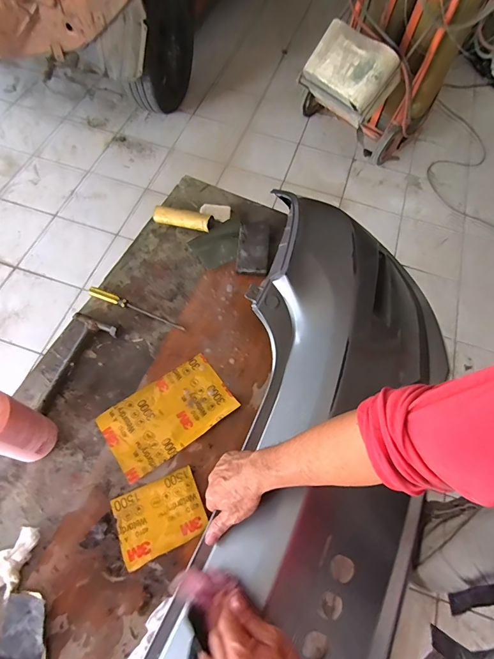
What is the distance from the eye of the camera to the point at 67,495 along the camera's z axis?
2.030 feet

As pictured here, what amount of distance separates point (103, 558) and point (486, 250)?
185.8 cm

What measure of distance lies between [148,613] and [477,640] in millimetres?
1047

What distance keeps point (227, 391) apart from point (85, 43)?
5.498ft

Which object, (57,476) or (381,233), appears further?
(381,233)

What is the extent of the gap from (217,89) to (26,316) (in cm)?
160.6

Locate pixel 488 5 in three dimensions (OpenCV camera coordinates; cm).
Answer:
(93.5, -125.4, 141.5)

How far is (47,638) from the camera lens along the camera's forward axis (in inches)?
20.54

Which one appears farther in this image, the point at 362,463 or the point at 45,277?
the point at 45,277

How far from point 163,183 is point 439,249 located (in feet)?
4.258

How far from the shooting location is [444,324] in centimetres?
149.3

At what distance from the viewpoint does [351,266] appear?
74.3 cm

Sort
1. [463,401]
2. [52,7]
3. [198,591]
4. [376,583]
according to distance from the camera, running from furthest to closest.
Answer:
[52,7] > [376,583] > [198,591] > [463,401]

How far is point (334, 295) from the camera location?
698 millimetres

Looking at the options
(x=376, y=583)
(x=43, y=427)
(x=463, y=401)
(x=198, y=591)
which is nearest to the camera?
(x=463, y=401)

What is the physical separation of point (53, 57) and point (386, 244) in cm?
166.5

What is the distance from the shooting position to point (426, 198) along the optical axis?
176.1 centimetres

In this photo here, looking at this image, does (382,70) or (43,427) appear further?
(382,70)

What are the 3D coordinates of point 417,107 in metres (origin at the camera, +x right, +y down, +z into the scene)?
(0.792, -1.029, 1.696)

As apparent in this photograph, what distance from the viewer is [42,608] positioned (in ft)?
1.730

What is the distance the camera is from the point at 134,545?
1.899ft

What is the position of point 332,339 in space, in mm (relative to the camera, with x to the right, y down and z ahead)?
(154, 18, 655)

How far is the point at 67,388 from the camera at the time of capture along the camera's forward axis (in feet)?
2.287
